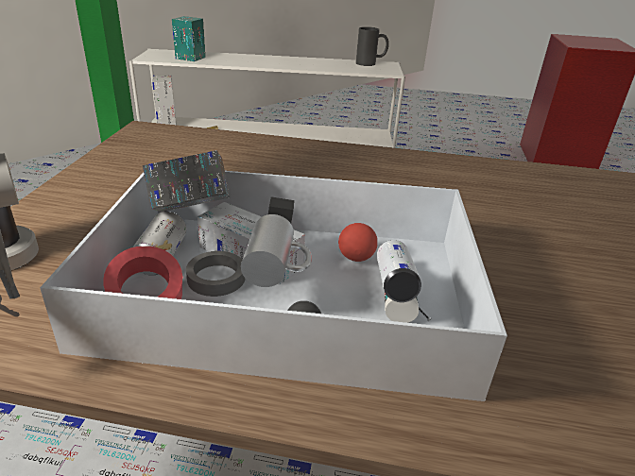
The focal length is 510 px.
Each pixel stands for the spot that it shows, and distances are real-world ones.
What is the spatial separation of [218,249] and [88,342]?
0.297 meters

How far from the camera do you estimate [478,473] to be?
1.967ft

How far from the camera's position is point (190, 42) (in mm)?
1580

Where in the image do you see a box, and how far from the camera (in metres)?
(186, 181), 0.881 metres

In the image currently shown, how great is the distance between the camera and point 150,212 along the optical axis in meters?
1.002

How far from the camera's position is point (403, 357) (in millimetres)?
661

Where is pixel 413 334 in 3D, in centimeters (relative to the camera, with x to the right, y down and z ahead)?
(12.0, 12.2, 63.9)

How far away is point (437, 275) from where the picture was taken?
927mm

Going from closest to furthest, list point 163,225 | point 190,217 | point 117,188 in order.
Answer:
point 163,225 < point 190,217 < point 117,188

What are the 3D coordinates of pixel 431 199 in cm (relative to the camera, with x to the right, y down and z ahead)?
(21.7, -7.3, 97.5)

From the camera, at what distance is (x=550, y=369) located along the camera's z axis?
0.749 meters

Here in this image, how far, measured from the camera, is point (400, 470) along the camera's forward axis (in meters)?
0.608

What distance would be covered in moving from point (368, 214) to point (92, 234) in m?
0.507

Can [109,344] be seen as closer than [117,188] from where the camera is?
Yes

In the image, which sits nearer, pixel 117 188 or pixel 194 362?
pixel 194 362

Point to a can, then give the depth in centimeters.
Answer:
[398, 271], 71.2 centimeters

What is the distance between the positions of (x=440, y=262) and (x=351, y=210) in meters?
0.197

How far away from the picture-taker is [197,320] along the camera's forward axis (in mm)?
659

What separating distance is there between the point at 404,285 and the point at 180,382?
0.339 m
